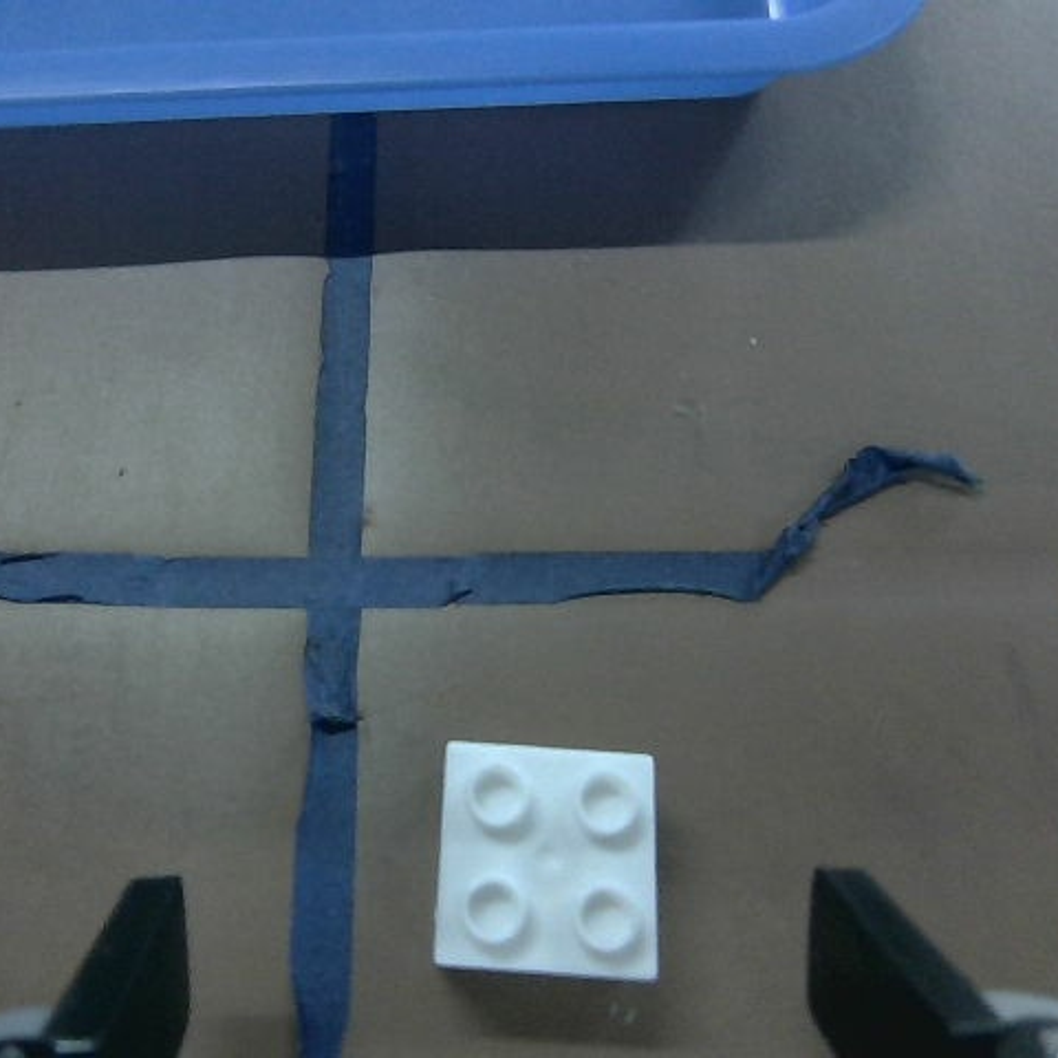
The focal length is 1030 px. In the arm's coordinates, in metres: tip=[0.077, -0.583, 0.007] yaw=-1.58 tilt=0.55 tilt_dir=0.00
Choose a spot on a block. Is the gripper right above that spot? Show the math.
Block: at (547, 871)
Spot straight below the gripper: (492, 898)
Gap right in the picture ≈ 0.008 m
Gap up in the picture ≈ 0.002 m
Picture right, in the arm's axes = (cos(yaw), sin(yaw)) = (cos(-1.58), sin(-1.58)) = (-0.009, -1.000)
Picture up, in the arm's axes = (-sin(yaw), cos(yaw)) = (1.000, -0.009)
Move = gap right × picture right + gap up × picture up = 0.008 × (-0.009, -1.000) + 0.002 × (1.000, -0.009) = (0.002, -0.008) m
New position = tip + move = (0.077, -0.583) + (0.002, -0.008) = (0.079, -0.591) m
Length of the move = √(0.002² + (-0.008)²) = 0.008 m
Lined up (within 0.02 m)? 0.008 < 0.02, so yes
